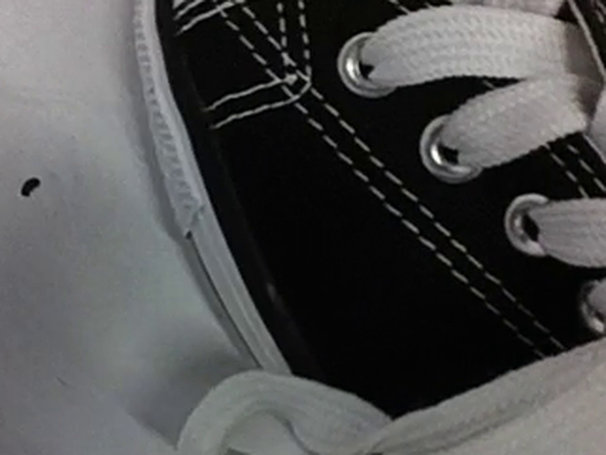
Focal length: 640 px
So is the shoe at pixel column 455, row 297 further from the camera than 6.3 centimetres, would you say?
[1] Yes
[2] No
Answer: [1] Yes
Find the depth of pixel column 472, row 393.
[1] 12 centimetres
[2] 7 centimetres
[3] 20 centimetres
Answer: [2] 7 centimetres
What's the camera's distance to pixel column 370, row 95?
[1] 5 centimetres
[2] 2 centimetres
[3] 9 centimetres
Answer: [3] 9 centimetres
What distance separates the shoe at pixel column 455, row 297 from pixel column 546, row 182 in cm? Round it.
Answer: 2 centimetres
